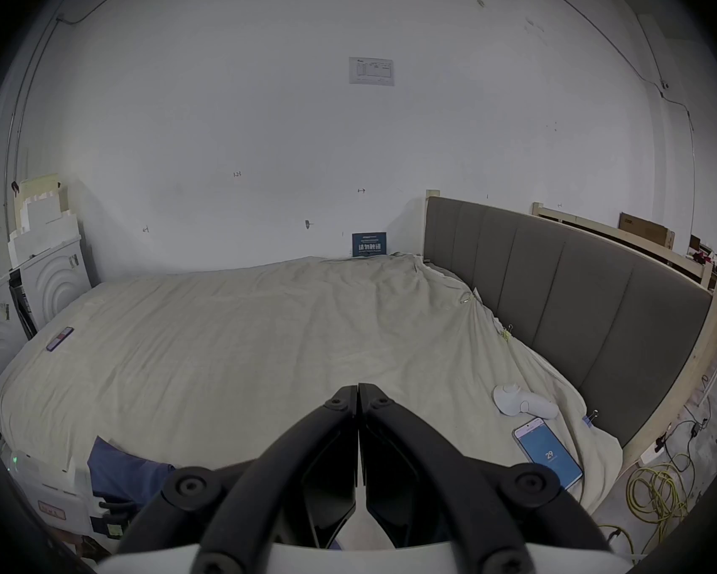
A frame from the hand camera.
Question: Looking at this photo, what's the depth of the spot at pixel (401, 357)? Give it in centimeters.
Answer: 50.4

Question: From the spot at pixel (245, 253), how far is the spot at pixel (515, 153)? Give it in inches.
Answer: 66.1

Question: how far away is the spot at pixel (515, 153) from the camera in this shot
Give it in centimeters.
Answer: 110.5

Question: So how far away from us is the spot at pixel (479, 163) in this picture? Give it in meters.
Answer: 1.122

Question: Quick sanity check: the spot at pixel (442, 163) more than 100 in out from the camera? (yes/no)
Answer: no

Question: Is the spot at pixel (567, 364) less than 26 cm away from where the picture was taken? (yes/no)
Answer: no

